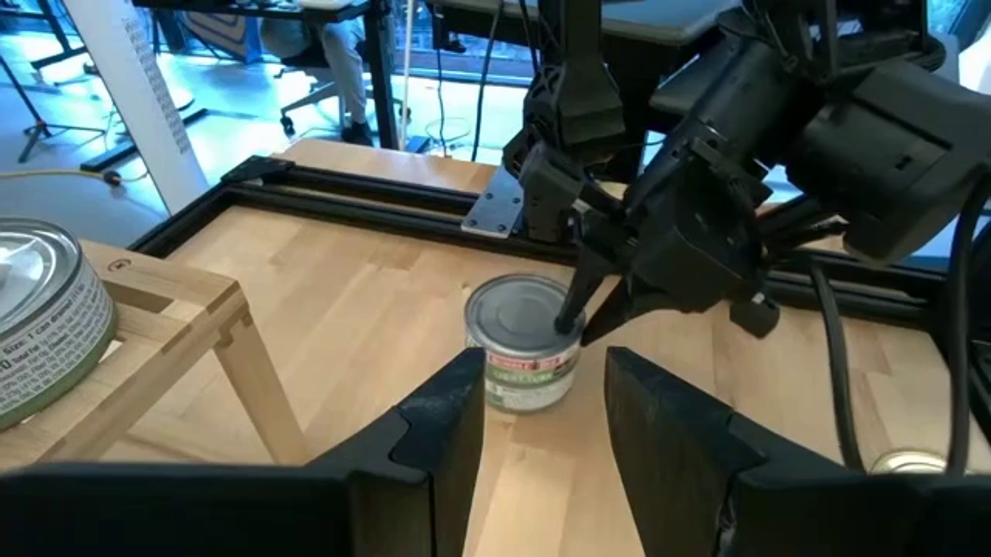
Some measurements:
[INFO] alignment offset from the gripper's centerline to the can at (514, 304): 0.1 centimetres to the left and 7.4 centimetres down
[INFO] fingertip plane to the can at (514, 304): 22.1 centimetres
